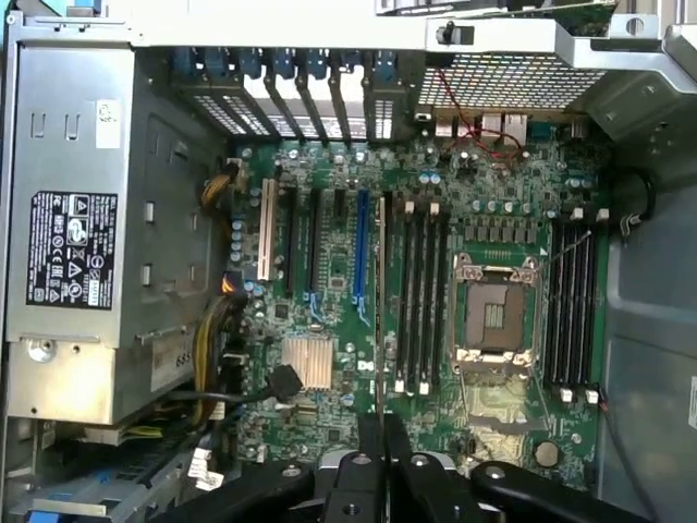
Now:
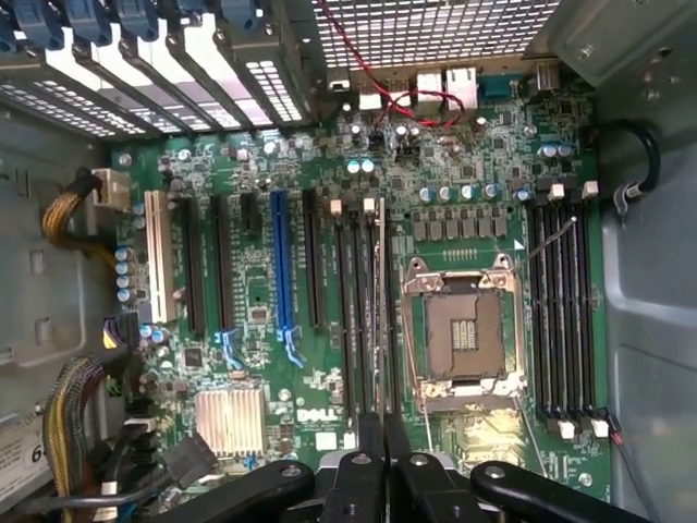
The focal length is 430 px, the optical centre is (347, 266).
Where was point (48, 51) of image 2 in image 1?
[247, 79]
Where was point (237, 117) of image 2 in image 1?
[344, 130]
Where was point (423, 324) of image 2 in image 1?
[463, 304]
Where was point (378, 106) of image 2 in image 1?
[449, 134]
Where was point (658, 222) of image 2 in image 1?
[650, 244]
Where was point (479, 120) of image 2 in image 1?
[524, 154]
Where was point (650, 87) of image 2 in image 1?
[654, 146]
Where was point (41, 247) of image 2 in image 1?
[196, 212]
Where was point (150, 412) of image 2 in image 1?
[244, 349]
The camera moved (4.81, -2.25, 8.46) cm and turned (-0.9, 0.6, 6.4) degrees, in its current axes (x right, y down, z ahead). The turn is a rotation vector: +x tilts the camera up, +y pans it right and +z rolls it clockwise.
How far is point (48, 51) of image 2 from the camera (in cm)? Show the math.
Same point in image 1: (247, 79)
Lens distortion: small
Without the rotation = (247, 79) rotated by (0.9, -0.6, -6.4) degrees = (221, 83)
Shift in x = 221 - 48 = 173 px
Pixels from centre = 221 - 347 = -126 px
Depth = (focal length · move right - pixels from centre · move ahead) / shift = (430 · 4.81 - (-126) · 8.46) / 173 = (2068.3 - (-1065.96)) / 173 = 3134.26 / 173 = 18.1 cm
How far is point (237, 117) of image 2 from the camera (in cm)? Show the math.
Same point in image 1: (344, 130)
Lens distortion: small
Without the rotation = (344, 130) rotated by (0.9, -0.6, -6.4) degrees = (324, 124)
Shift in x = 324 - 237 = 87 px
Pixels from centre = 324 - 347 = -23 px
Depth = (focal length · move right - pixels from centre · move ahead) / shift = (430 · 4.81 - (-23) · 8.46) / 87 = (2068.3 - (-194.58)) / 87 = 2262.88 / 87 = 26.0 cm
